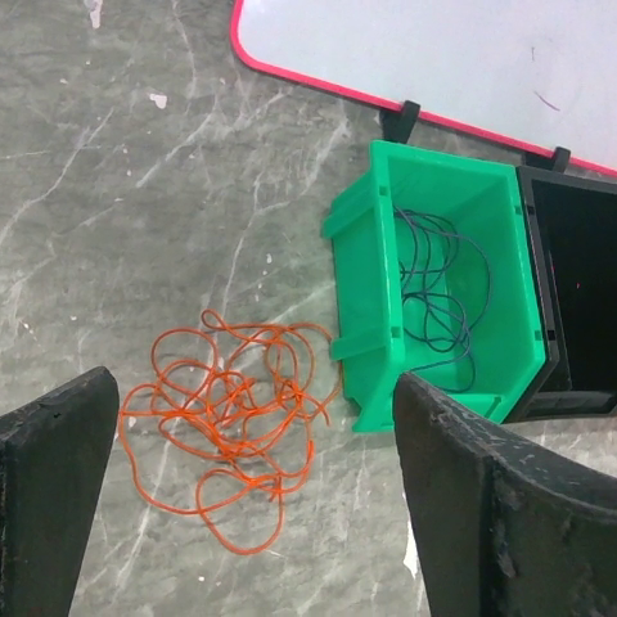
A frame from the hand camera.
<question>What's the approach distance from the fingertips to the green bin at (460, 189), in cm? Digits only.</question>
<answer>24.2</answer>
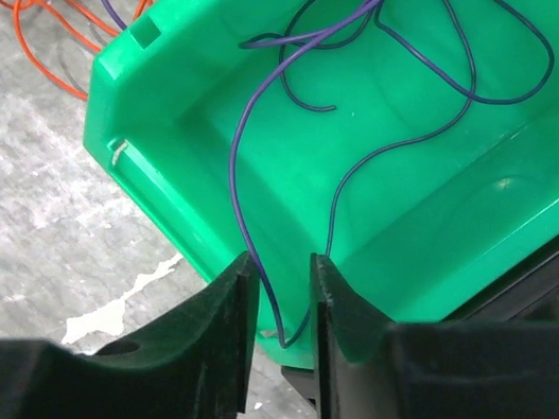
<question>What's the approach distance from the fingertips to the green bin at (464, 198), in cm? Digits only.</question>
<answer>3.4</answer>
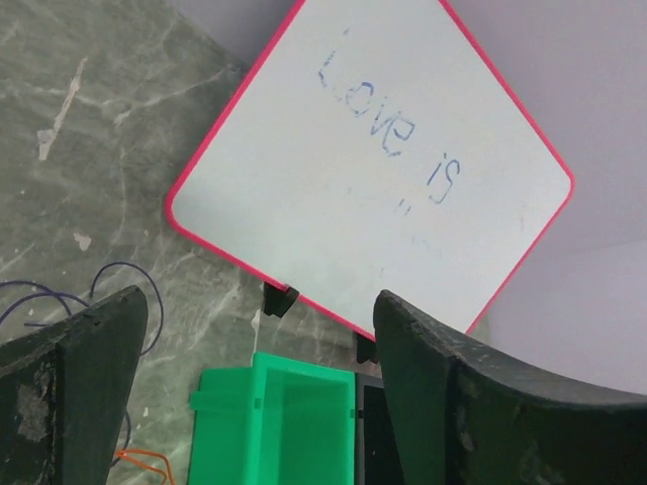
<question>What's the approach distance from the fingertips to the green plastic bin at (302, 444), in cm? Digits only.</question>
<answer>2.8</answer>
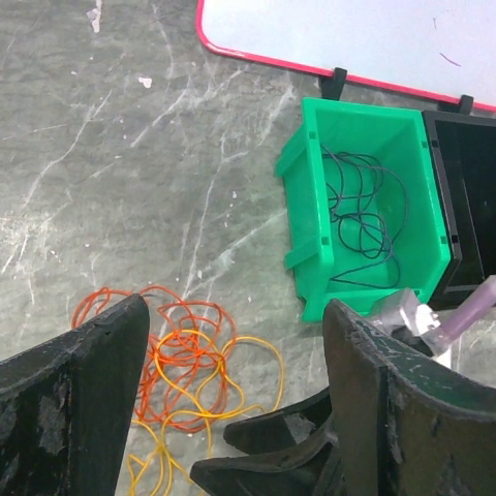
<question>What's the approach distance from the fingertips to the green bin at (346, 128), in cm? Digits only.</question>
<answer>26.1</answer>
